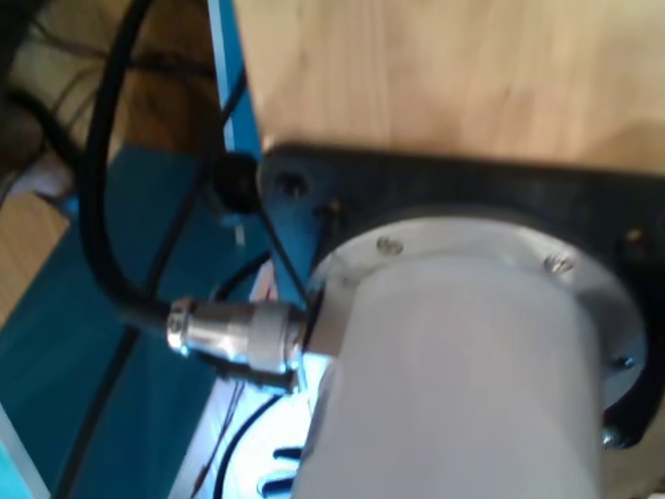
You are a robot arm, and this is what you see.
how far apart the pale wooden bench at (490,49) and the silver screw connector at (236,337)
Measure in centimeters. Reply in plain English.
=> Straight-line distance, the pale wooden bench at (490,49) to the silver screw connector at (236,337): 12.6 cm.
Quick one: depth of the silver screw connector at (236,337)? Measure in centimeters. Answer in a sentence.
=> Judging by eye, the silver screw connector at (236,337) is 27.6 cm from the camera.
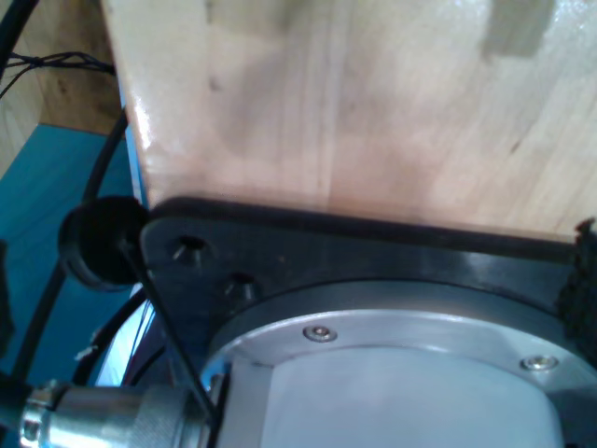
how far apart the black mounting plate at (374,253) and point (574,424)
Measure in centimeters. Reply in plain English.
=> Straight-line distance, the black mounting plate at (374,253) to point (574,424): 8.5 cm.
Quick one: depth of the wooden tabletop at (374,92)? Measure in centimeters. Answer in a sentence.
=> Judging by eye, the wooden tabletop at (374,92) is 10.5 cm from the camera.
